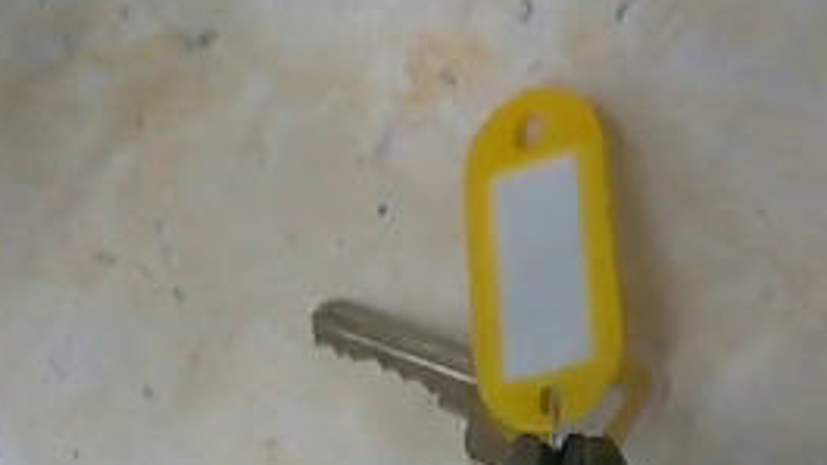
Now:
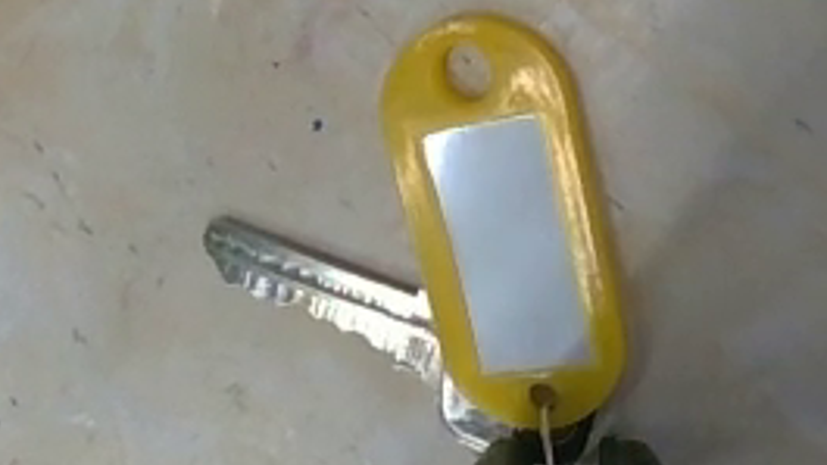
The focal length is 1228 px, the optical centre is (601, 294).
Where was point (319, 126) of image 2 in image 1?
[384, 211]
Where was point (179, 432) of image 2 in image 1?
out of view
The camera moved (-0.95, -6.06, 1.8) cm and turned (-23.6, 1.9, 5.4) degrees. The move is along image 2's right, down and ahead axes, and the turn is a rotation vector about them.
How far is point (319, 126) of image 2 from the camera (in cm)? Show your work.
In image 1: (384, 211)
Lens distortion: small
Corrected for the turn = (384, 211) rotated by (23.6, -1.9, -5.4) degrees = (278, -319)
Parallax in y = -319 - 126 = -445 px
Pixels from centre = -319 - 294 = -613 px
Depth = (focal length × move down - pixels from centre × move ahead) / parallax = (1228 × (-6.06) - (-613) × 1.8) / (-445) = (-7441.68 - (-1103.4)) / (-445) = -6338.28 / (-445) = 14.2 cm
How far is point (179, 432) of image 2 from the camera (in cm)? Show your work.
In image 1: out of view, so can't triangulate
Depth ≈ 16.4 cm
